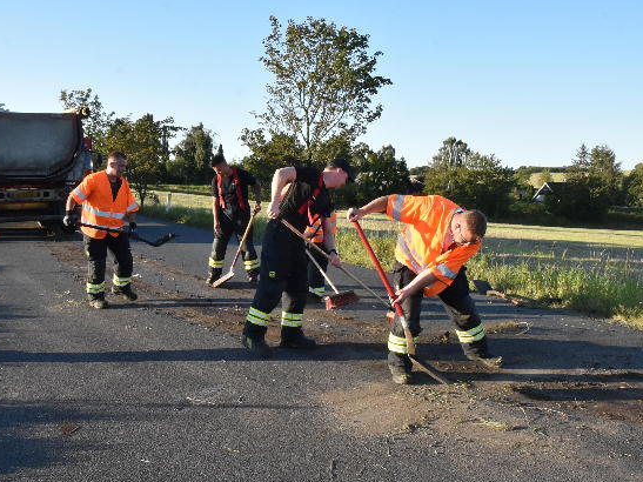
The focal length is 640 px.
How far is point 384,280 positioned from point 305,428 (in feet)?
5.18

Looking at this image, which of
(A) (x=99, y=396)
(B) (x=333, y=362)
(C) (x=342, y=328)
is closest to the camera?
(A) (x=99, y=396)

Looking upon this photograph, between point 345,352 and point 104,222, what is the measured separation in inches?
123

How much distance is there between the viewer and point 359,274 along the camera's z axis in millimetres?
9730

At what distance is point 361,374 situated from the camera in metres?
4.90

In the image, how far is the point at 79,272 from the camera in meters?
9.27

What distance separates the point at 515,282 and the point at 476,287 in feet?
1.94

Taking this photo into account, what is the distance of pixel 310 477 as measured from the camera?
3.22 meters

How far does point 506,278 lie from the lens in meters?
8.83

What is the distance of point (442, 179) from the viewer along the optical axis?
52662mm

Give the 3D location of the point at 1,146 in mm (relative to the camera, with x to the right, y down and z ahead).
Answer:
(-6638, -1967, 12987)

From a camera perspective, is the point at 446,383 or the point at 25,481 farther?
the point at 446,383

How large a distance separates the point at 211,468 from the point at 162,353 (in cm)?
219

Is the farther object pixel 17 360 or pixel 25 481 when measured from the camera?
pixel 17 360

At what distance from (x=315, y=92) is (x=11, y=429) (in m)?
16.6

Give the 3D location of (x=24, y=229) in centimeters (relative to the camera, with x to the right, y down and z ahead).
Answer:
(-722, -27, 1518)

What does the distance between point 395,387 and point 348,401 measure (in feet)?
1.48

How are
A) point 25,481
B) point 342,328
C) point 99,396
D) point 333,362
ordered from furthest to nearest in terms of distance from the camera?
point 342,328 > point 333,362 > point 99,396 > point 25,481

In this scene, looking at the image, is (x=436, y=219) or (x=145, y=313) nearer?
(x=436, y=219)

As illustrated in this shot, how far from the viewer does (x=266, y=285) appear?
5.35 meters

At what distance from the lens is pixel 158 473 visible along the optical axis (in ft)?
10.6

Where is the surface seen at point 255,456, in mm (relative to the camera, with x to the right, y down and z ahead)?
(-358, 1171, 3439)

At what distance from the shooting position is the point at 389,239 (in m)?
12.1
